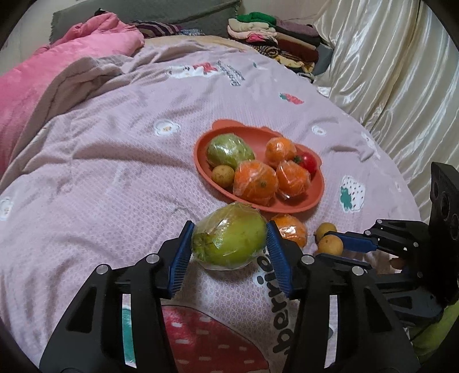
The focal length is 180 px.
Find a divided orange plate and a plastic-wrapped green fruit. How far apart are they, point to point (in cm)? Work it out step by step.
Divided orange plate: at (255, 137), depth ≈ 23.5 cm
Plastic-wrapped green fruit: at (228, 237), depth ≈ 9.2 cm
Gap in the image plane ≈ 9.9 cm
Depth gap = 23.5 - 9.2 = 14.3 cm
Total distance = √(gap in the image plane² + depth gap²) = √(9.9² + 14.3²) = 17.4 cm
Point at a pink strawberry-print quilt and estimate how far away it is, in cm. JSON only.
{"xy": [102, 182], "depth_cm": 15.1}
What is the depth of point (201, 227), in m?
0.102
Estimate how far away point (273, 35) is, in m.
1.168
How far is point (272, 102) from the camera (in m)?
0.334
